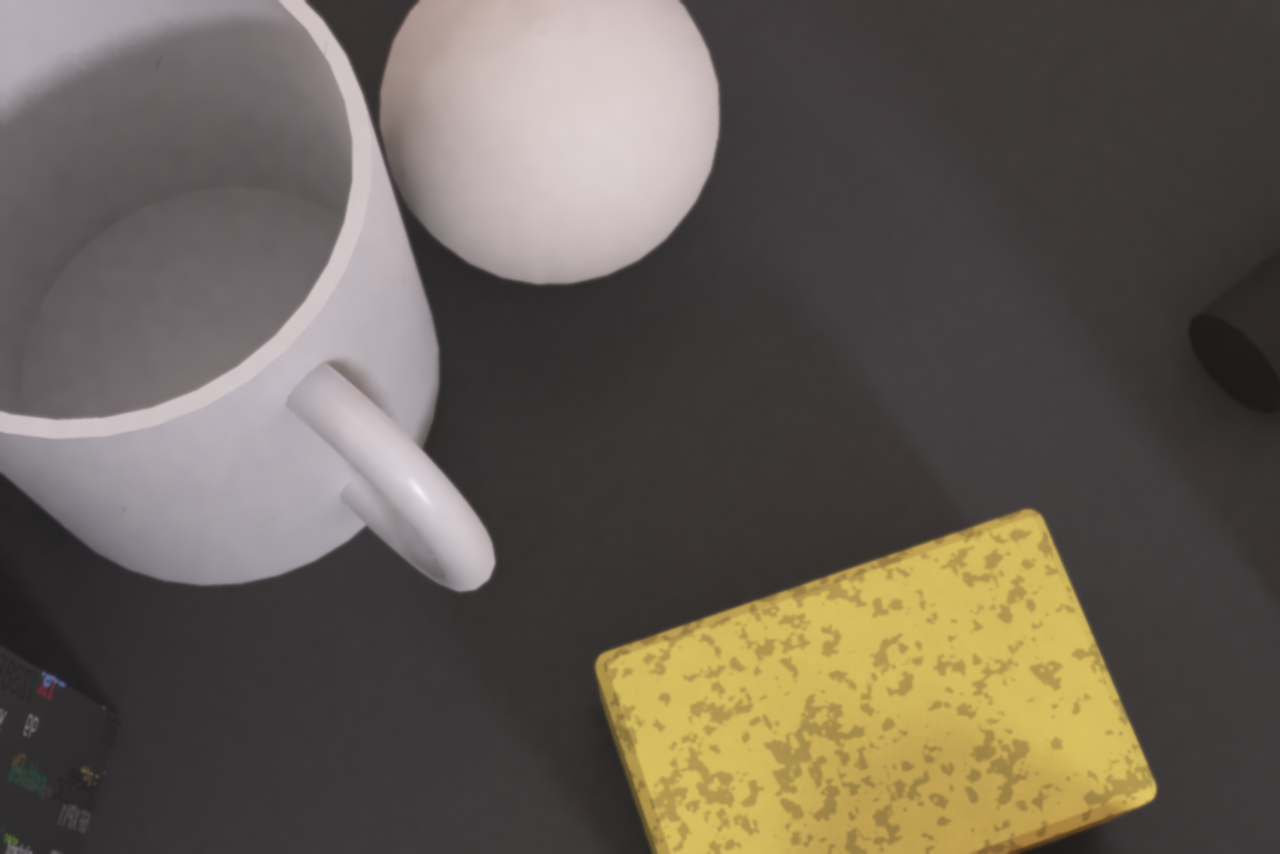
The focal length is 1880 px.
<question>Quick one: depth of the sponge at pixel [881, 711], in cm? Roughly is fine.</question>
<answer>33 centimetres.</answer>
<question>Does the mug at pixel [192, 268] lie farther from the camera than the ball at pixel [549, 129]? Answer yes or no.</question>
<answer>Yes.</answer>
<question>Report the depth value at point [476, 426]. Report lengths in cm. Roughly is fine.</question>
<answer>39 centimetres.</answer>
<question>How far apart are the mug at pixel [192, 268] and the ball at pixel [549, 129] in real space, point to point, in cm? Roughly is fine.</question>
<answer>10 centimetres.</answer>
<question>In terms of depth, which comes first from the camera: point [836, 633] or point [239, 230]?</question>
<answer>Point [836, 633].</answer>
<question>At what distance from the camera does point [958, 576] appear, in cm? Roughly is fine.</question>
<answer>33 centimetres.</answer>
